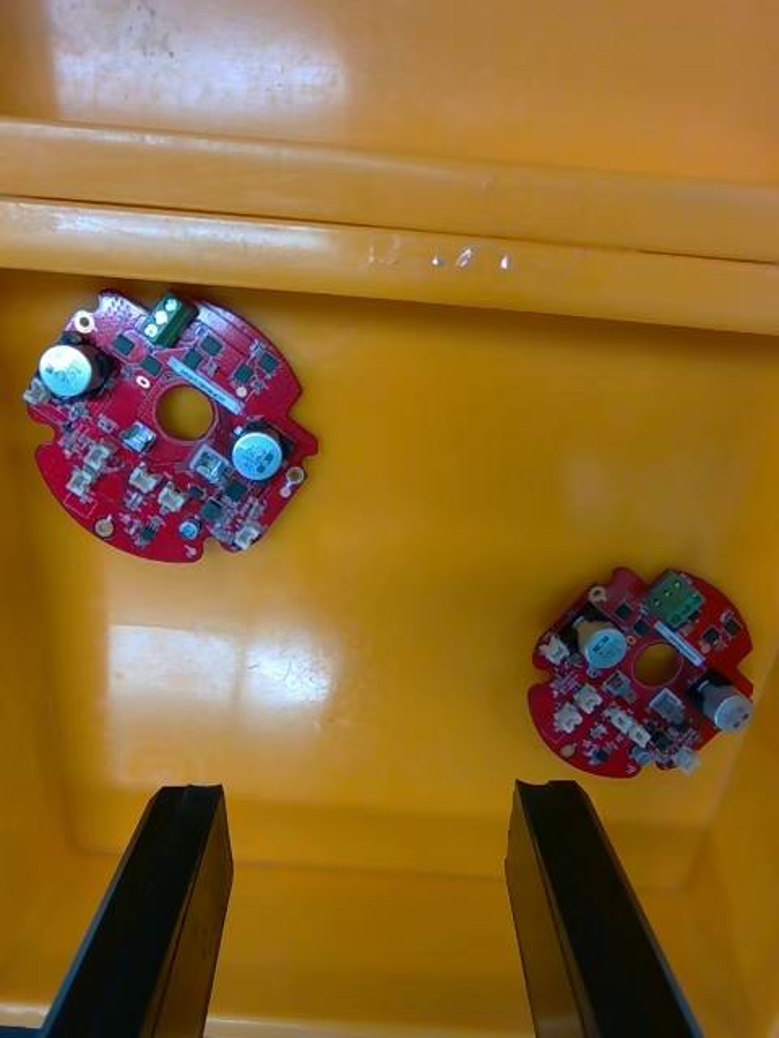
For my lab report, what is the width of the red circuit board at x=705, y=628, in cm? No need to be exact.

9

